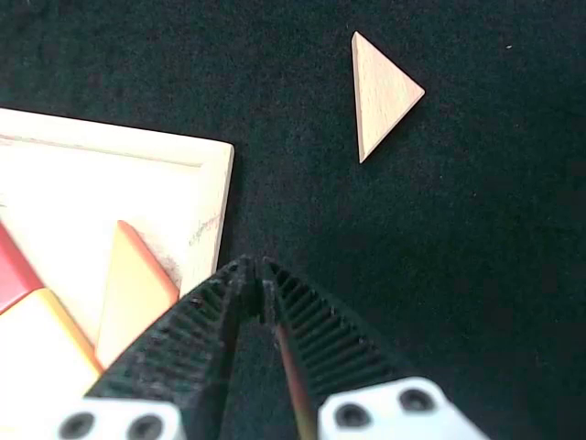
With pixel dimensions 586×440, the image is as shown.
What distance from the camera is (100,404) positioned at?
0.250 feet

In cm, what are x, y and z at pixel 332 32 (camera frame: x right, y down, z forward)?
(1.2, -7.4, 16.4)

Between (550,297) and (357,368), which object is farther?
(550,297)

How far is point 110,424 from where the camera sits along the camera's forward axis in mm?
71

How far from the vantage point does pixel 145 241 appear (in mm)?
154

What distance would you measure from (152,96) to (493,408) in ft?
0.58

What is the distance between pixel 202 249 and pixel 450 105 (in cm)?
11.0

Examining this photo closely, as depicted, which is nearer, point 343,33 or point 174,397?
point 174,397

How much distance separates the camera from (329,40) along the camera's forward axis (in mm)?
164

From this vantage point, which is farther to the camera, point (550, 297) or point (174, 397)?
point (550, 297)

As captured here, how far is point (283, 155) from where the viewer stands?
160 millimetres

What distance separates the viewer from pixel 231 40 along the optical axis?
163mm

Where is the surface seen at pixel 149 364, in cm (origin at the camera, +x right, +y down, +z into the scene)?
(-3.2, 3.0, 8.8)

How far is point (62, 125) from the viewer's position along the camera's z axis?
6.14 inches

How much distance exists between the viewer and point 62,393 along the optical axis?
0.15 metres

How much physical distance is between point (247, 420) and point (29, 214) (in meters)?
0.11

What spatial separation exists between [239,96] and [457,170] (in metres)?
0.09

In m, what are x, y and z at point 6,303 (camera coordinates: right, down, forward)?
(-0.105, 0.030, 0.147)

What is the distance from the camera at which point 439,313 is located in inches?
6.19

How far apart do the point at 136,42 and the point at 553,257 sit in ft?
0.60

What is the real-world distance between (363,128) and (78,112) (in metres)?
0.11
